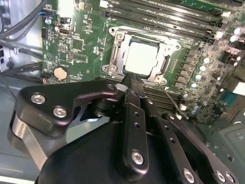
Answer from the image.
**Question:** i need the depth for the cpu cover seen at (x=115, y=55)
In millimeters, please. Format: JSON
**Answer:** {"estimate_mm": 217}

**Question:** Give an estimate of the distance between the cpu cover seen at (x=115, y=55) and the spot at (x=153, y=53). In millimeters, please. Format: JSON
**Answer:** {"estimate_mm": 53}

**Question:** How far does the spot at (x=185, y=7) lie from the point of view of this shot (millimeters)? Format: JSON
**Answer:** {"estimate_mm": 188}

**Question:** Is the spot at (x=148, y=66) less than 430 mm out from the lens? Format: JSON
**Answer:** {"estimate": true}

**Question:** What's the camera depth reading for the spot at (x=147, y=7) (millimeters)? Format: JSON
**Answer:** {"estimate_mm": 191}

**Question:** Work out how far the spot at (x=181, y=25) is from the camera's viewpoint. In millimeters, please. Format: JSON
**Answer:** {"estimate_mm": 200}

**Question:** Compute the norm of the vector from the spot at (x=148, y=66) to the spot at (x=181, y=25). In millimeters, please. Format: JSON
**Answer:** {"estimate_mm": 70}

**Question:** Camera-to-spot at (x=148, y=37) range (millimeters)? Format: JSON
**Answer:** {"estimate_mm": 207}

